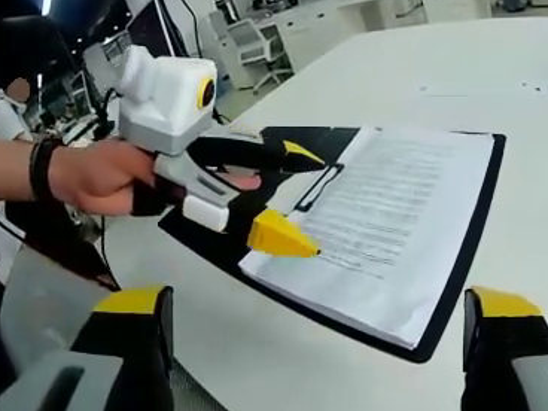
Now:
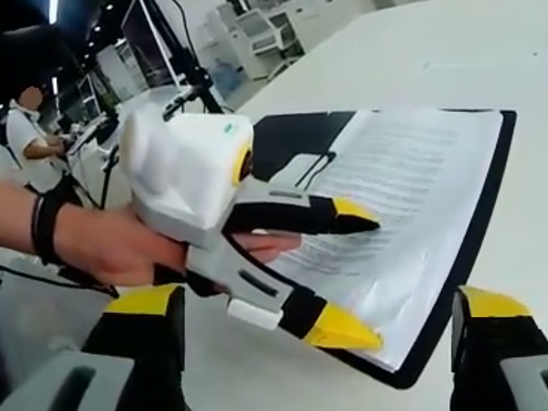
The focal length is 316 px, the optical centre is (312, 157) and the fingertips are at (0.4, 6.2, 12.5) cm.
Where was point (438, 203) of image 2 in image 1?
[438, 206]
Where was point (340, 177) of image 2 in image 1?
[349, 185]
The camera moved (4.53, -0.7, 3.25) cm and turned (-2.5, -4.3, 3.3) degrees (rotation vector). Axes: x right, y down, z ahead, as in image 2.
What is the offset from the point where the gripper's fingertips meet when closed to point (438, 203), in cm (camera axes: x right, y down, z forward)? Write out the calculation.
Match in image 1: (438, 206)
Lens distortion: too large to triangulate
Estimated depth: about 26.6 cm
Right of the camera: about 11.4 cm
Down from the camera: about 4.2 cm
From the fingertips = (right, down, depth) - fingertips = (11.4, 4.2, 26.6) - (0.4, 6.2, 12.5) = (11.0, -2.0, 14.1) cm
Between the fingers? no
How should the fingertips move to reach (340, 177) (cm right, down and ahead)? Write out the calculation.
Match in image 1: (349, 185)
Lens distortion: small
With the camera's turn undone = (349, 185) rotated by (2.5, 4.3, -3.3) degrees = (374, 169)
Shift in x = 374 - 340 = 34 px
Pixels from centre = 374 - 312 = 62 px
Depth = (focal length * move right - pixels from centre * move ahead) / shift = (316 * 4.53 - 62 * 3.25) / 34 = (1431.48 - 201.5) / 34 = 1229.98 / 34 = 36.2 cm
Right of the camera = (x - centre x) * depth / focal length = (340 - 312) * 36.2 / 316 = 3.2 cm
Down from the camera = (y - centre y) * depth / focal length = (177 - 157) * 36.2 / 316 = 2.3 cm
From the fingertips = (right, down, depth) - fingertips = (3.2, 2.3, 36.2) - (0.4, 6.2, 12.5) = (2.8, -3.9, 23.7) cm
Between the fingers? no
